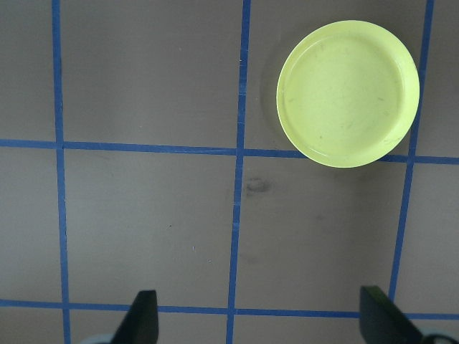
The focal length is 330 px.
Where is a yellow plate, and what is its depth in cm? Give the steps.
Position in the image: (348, 85)
Edges: (348, 21), (348, 166)
Apparent size = 166 - 21 = 145 px
Physical size: about 18.6 cm
Distance = focal length * physical size / apparent size = 330 * 18.6 / 145 = 42.3 cm
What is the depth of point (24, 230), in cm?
47.2
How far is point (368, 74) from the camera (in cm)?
44.1
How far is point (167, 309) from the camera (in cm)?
49.6
